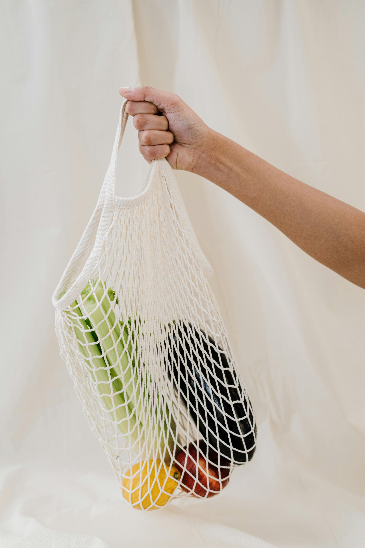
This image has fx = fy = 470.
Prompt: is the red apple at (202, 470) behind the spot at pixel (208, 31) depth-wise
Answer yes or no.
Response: No.

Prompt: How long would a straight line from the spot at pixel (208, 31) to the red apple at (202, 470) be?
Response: 62.1 cm.

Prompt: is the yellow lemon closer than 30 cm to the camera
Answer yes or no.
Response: No.

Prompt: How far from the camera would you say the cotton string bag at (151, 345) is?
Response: 55.3 cm.

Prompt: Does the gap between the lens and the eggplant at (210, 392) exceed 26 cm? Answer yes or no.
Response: Yes.

